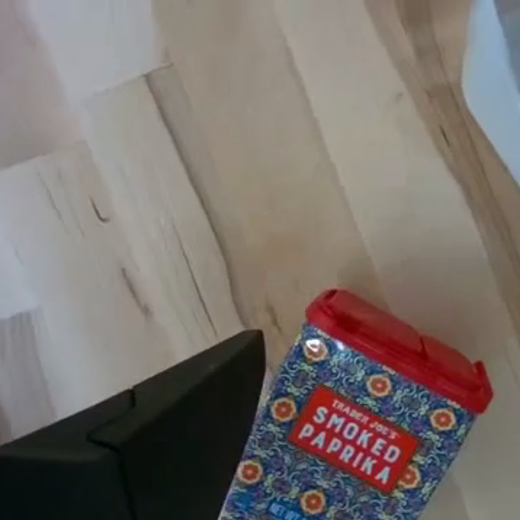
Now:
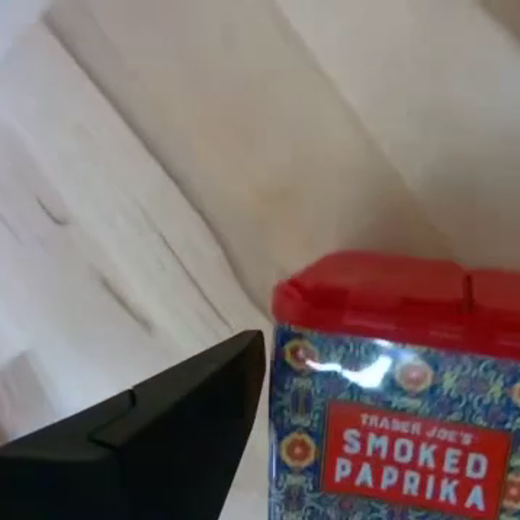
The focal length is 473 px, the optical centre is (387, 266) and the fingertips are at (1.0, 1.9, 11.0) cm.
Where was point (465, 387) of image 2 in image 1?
[405, 402]
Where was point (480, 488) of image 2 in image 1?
[388, 469]
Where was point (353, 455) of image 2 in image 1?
[317, 424]
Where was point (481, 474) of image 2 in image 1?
[393, 460]
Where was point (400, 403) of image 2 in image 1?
[362, 400]
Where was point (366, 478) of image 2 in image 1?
[319, 442]
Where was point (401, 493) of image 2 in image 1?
[338, 458]
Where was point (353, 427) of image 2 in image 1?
[325, 406]
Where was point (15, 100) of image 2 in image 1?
[99, 125]
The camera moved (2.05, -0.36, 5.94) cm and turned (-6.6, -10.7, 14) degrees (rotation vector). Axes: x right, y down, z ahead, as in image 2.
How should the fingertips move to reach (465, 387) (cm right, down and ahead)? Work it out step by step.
Match in image 1: (405, 402)
Lens distortion: small
Corrected for the turn = (405, 402) rotated by (6.6, 10.7, -14) degrees = (519, 329)
Parallax in y = 329 − 387 = -58 px
Pixels from centre = 329 − 266 = 63 px
Depth = (focal length × move down − pixels from centre × move ahead) / parallax = (473 × (-0.36) − 63 × 5.94) / (-58) = (-170.28 − 374.22) / (-58) = -544.5 / (-58) = 9.4 cm
Right of the camera = (x − centre x) × depth / focal length = (465 − 387) × 9.4 / 473 = 1.6 cm
Down from the camera = (y − centre y) × depth / focal length = (387 − 266) × 9.4 / 473 = 2.4 cm
From the fingertips = (right, down, depth) − fingertips = (1.6, 2.4, 9.4) − (1.0, 1.9, 11.0) = (0.6, 0.5, -1.6) cm
Between the fingers? yes
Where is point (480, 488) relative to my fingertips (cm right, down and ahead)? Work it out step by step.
Match in image 1: (388, 469)
Lens distortion: small
Corrected for the turn = (388, 469) rotated by (6.6, 10.7, -14) degrees = (517, 395)
Parallax in y = 395 − 488 = -93 px
Pixels from centre = 395 − 266 = 129 px
Depth = (focal length × move down − pixels from centre × move ahead) / parallax = (473 × (-0.36) − 129 × 5.94) / (-93) = (-170.28 − 766.26) / (-93) = -936.54 / (-93) = 10.1 cm
Right of the camera = (x − centre x) × depth / focal length = (480 − 387) × 10.1 / 473 = 2.0 cm
Down from the camera = (y − centre y) × depth / focal length = (488 − 266) × 10.1 / 473 = 4.7 cm
From the fingertips = (right, down, depth) − fingertips = (2.0, 4.7, 10.1) − (1.0, 1.9, 11.0) = (1.0, 2.8, -0.9) cm
Between the fingers? no
